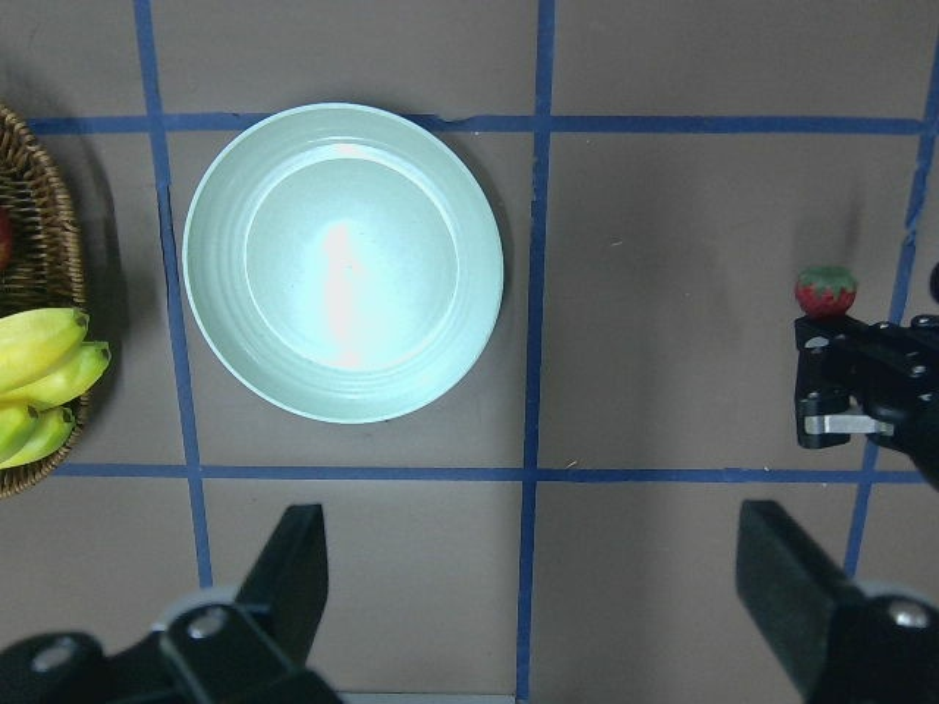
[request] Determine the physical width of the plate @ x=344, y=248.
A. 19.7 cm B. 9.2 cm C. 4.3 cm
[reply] A. 19.7 cm
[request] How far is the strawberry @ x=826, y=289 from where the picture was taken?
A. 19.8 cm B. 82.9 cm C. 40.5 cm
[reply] C. 40.5 cm
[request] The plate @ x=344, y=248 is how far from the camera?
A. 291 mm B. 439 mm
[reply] B. 439 mm
